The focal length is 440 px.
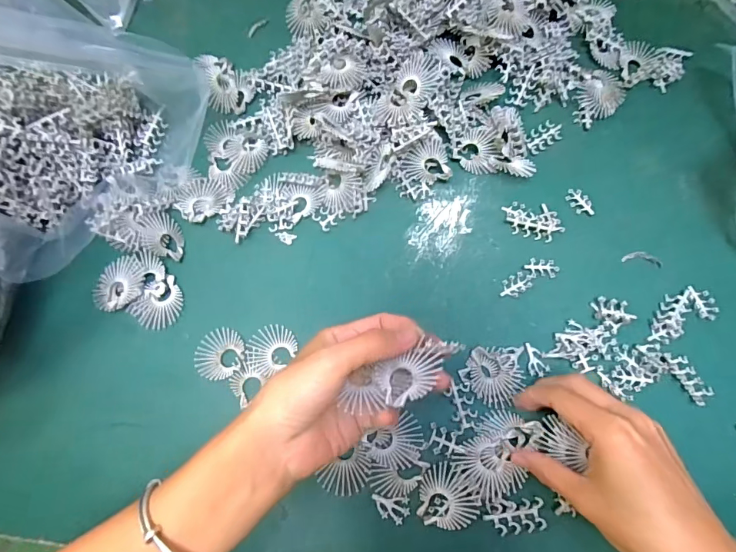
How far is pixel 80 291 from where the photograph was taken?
36.5 centimetres

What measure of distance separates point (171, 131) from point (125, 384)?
234 mm

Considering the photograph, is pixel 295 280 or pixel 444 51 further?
pixel 444 51

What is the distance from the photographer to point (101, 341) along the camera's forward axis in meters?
0.36

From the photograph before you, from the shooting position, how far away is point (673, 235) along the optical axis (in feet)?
1.20

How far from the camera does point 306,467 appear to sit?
25.1 centimetres

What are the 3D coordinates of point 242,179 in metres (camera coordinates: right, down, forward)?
(-0.114, -0.088, 0.399)

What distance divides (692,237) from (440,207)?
0.684 ft

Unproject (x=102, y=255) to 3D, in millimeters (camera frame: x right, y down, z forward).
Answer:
(-223, -17, 369)

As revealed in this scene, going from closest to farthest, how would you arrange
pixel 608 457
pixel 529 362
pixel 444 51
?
pixel 608 457 → pixel 529 362 → pixel 444 51

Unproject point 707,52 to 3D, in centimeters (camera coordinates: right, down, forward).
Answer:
(32.1, -21.1, 41.4)

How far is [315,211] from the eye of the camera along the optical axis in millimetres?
383

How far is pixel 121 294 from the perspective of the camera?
361 millimetres

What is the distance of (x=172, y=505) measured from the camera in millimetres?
236

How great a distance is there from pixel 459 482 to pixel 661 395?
0.17 metres

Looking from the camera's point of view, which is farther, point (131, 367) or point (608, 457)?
point (131, 367)

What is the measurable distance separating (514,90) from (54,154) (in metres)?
0.40

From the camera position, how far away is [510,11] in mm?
406

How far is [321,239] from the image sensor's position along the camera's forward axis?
0.38 meters

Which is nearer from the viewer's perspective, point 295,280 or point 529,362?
point 529,362

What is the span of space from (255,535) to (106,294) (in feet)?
0.73

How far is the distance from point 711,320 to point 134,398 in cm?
45.6

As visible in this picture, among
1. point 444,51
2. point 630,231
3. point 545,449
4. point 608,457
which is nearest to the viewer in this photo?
point 608,457
